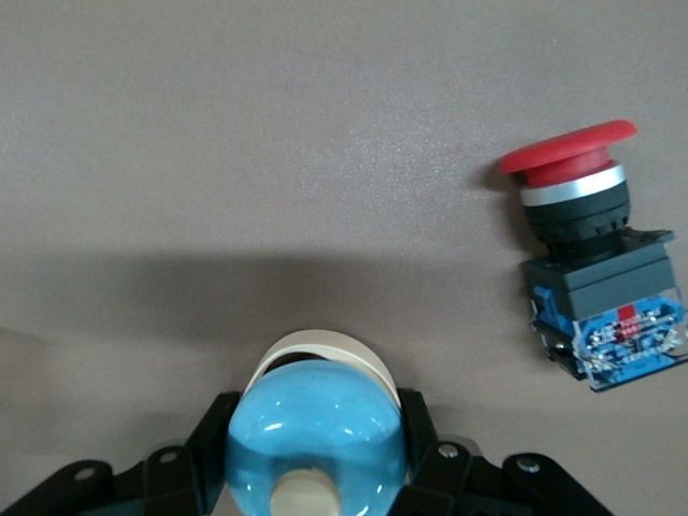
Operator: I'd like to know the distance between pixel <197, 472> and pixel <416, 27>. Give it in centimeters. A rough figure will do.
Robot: approximately 15cm
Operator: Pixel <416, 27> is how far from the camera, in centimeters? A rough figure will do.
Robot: approximately 14cm
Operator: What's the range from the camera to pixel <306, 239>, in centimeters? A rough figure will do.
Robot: approximately 14cm
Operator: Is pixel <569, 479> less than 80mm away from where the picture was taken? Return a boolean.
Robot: false
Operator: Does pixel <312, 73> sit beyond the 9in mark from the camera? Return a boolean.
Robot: false
